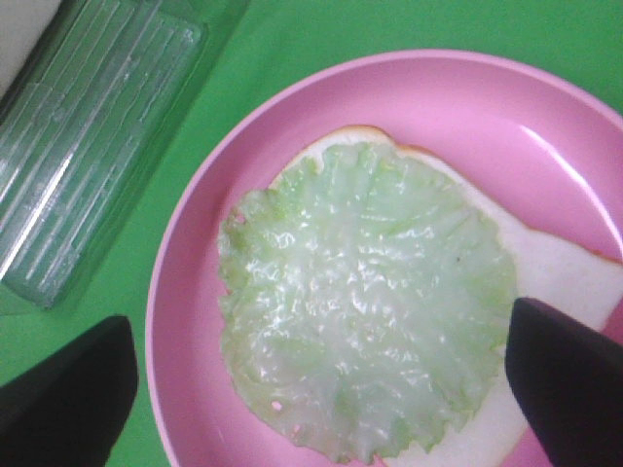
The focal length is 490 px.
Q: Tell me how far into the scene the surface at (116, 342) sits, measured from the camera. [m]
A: 0.11 m
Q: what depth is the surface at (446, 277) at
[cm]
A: 18 cm
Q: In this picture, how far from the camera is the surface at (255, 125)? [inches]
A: 8 in
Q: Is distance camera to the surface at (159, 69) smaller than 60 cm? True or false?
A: true
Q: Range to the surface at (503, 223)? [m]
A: 0.18 m
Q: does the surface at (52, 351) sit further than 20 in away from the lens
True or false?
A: false
